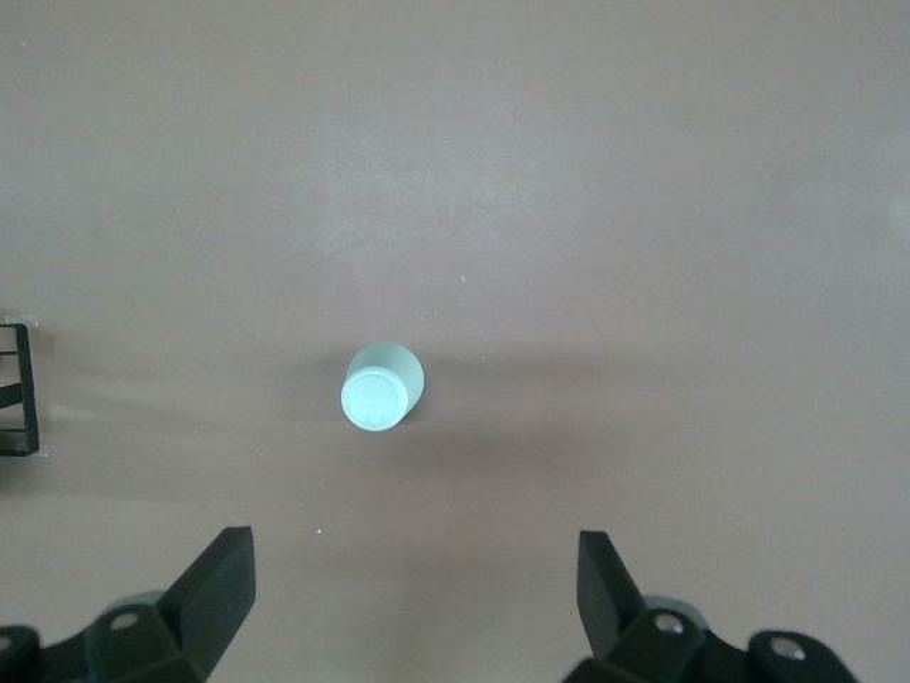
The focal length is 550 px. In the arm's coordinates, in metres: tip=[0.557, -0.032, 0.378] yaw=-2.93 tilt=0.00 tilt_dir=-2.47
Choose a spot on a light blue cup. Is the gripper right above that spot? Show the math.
Light blue cup: at (384, 383)
Going straight down, the gripper lands at: (443, 359)
Gap right in the image ≈ -0.047 m
Gap up in the image ≈ -0.006 m
Image right, in the arm's axes = (cos(yaw), sin(yaw)) = (cos(-2.93), sin(-2.93)) = (-0.978, -0.210)
Image up, in the arm's axes = (-sin(yaw), cos(yaw)) = (0.210, -0.978)
Move = gap right × image right + gap up × image up = -0.047 × (-0.978, -0.210) + (-0.006) × (0.210, -0.978) = (0.045, 0.016) m
New position = tip + move = (0.557, -0.032) + (0.045, 0.016) = (0.602, -0.016) m
Length of the move = √(0.045² + 0.016²) = 0.048 m
Lined up (within 0.02 m)? 0.048 ≥ 0.02, so no
